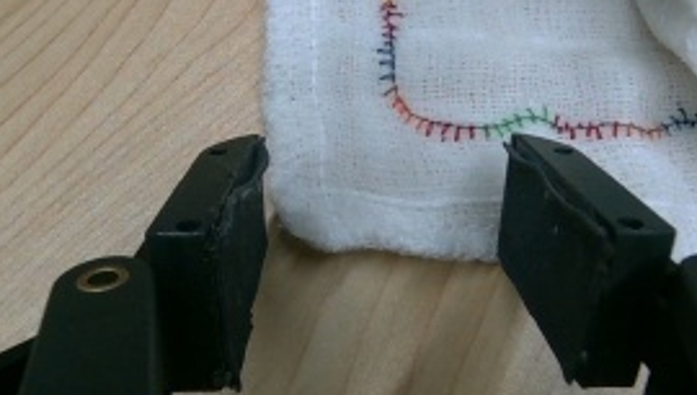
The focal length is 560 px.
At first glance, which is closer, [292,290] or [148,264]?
[148,264]

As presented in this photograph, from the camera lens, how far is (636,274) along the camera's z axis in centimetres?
6.8

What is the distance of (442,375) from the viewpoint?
9.9cm

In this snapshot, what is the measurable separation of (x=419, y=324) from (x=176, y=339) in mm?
46

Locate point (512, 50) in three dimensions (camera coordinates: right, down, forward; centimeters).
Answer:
(3.7, -3.4, 12.8)

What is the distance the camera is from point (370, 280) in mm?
105

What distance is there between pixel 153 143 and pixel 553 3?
0.320 feet

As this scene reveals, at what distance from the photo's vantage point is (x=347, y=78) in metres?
0.124

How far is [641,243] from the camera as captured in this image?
0.067 meters

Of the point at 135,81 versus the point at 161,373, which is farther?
the point at 135,81

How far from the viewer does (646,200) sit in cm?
11.2

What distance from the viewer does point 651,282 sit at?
6.9 centimetres

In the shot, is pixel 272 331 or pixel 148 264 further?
pixel 272 331

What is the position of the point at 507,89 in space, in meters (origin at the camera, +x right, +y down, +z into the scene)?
(0.035, -0.024, 0.124)

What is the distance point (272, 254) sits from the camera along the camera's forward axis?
0.107 m

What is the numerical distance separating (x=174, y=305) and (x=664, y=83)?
0.114 metres

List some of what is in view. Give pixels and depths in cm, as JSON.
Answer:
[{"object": "cloth", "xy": [473, 52], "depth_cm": 12.7}]

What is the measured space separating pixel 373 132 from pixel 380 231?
0.87 inches
